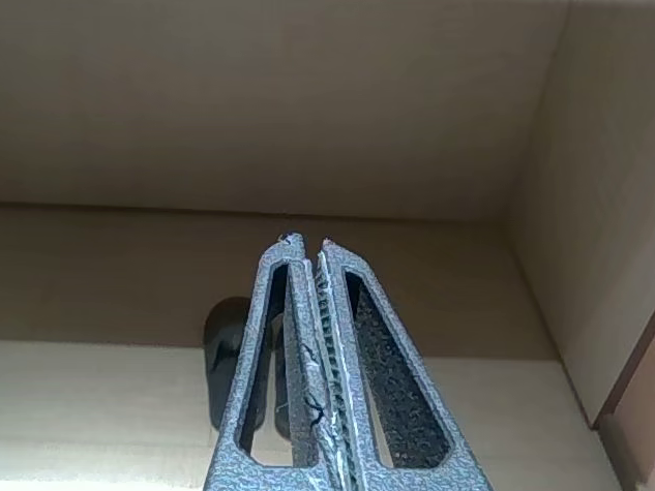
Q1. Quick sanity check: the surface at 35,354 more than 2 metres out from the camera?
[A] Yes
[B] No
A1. [B] No

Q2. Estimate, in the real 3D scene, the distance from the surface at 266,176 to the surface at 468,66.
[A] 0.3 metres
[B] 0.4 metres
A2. [B] 0.4 metres

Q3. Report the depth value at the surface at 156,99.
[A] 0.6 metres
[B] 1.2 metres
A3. [B] 1.2 metres

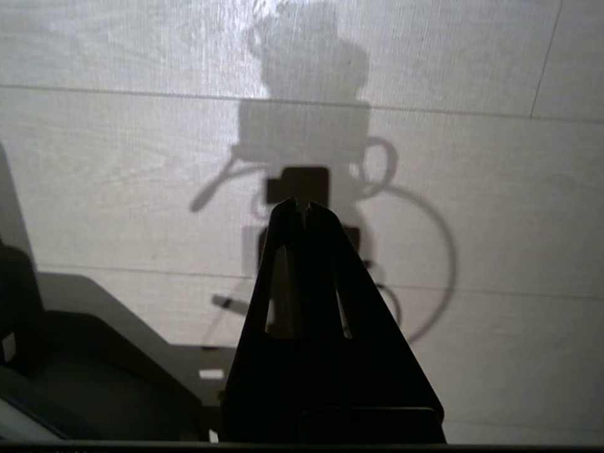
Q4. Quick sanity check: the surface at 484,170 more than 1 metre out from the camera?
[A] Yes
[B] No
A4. [B] No

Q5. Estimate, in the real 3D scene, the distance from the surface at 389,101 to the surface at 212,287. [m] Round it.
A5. 0.3 metres

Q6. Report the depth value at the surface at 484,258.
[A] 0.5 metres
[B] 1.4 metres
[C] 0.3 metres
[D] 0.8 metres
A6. [A] 0.5 metres

